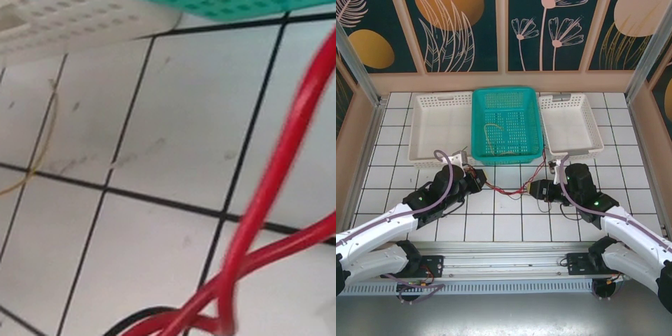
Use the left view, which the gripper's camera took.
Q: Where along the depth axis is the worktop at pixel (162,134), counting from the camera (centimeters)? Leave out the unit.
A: 32.6
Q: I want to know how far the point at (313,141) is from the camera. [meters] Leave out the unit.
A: 0.251
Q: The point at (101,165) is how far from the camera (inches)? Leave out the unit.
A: 14.1
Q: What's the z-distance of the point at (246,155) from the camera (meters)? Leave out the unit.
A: 0.276
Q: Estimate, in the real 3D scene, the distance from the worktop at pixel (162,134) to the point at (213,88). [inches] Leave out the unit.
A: 1.5
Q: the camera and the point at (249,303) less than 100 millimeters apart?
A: No.
